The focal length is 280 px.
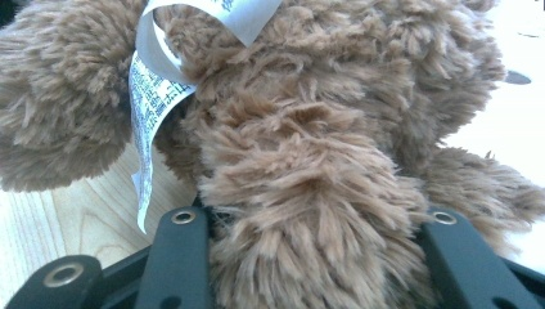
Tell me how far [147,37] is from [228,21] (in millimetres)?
26

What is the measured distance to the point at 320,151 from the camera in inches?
2.74

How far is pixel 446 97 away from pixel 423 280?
0.05 metres

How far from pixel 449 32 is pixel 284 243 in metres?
0.07

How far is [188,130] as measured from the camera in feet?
0.28

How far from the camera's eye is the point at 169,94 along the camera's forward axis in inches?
3.27

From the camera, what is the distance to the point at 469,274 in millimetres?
54

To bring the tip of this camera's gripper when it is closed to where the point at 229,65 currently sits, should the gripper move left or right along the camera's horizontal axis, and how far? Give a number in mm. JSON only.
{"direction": "left", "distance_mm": 21}

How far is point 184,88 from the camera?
83 mm

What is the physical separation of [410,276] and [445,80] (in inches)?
2.13

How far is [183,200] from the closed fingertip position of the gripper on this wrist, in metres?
0.08

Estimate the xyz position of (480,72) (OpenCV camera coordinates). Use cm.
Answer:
(5.9, -2.3, 7.8)

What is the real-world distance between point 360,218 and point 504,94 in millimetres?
318

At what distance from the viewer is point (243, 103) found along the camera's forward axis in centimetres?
7.5

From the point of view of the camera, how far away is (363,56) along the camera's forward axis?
2.90 inches

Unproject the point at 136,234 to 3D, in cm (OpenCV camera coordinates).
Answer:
(-7.3, 4.3, 15.0)

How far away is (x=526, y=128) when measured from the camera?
0.23 m

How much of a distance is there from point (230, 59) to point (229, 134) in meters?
0.02

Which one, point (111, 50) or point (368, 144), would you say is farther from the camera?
point (111, 50)

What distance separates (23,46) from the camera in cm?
8.9

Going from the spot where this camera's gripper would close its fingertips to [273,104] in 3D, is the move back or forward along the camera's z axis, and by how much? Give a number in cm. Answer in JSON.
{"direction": "back", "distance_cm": 3.9}

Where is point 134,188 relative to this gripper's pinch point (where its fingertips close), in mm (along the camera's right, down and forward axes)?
(-95, 15, 62)

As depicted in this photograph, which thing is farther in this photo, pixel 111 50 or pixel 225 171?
pixel 111 50

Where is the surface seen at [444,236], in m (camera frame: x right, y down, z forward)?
(0.039, 0.019, 0.063)
